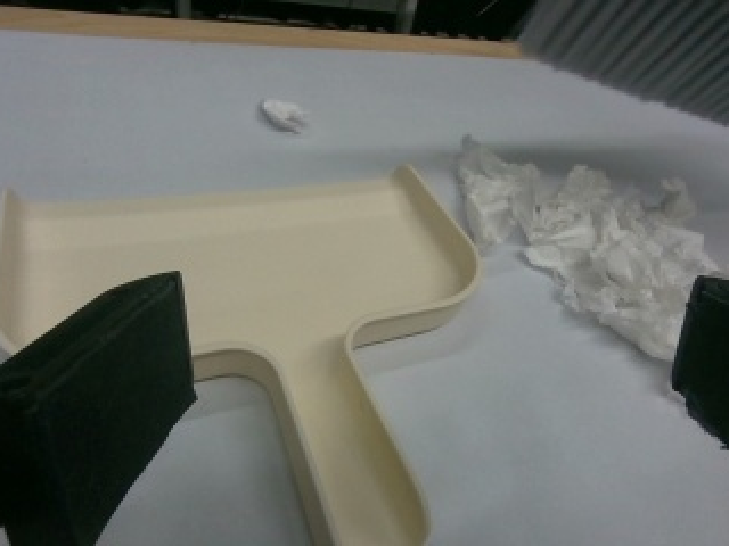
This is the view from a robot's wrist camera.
Q1. Depth-wise, which is further back, the dustpan at column 244, row 262 or point column 611, row 524?
A1. The dustpan at column 244, row 262.

Q2. how far between point column 156, row 176 and the dustpan at column 244, row 262
A2. 71mm.

Q3. What is the direct line distance between point column 623, row 137 and point column 611, row 524?
A3. 323mm.

Q4. Find the real distance, not the image one, between point column 361, row 133 and point column 26, row 130.
A4. 172mm.

Q5. What's the distance from my viewpoint to point column 593, row 258?
A5. 226mm.

Q6. Point column 593, row 258 is how far from point column 85, row 137?
A6. 251mm.

